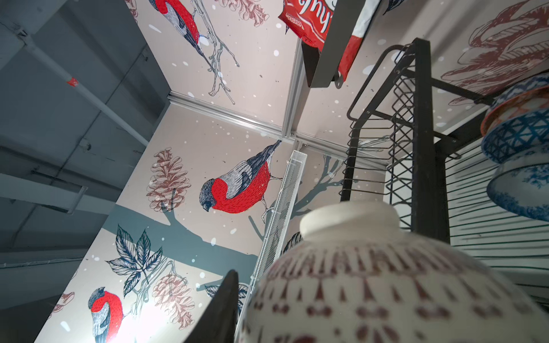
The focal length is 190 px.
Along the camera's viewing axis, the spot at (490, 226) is 336 millimetres out.
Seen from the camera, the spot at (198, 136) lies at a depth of 811 millimetres.
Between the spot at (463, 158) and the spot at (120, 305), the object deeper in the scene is the spot at (120, 305).
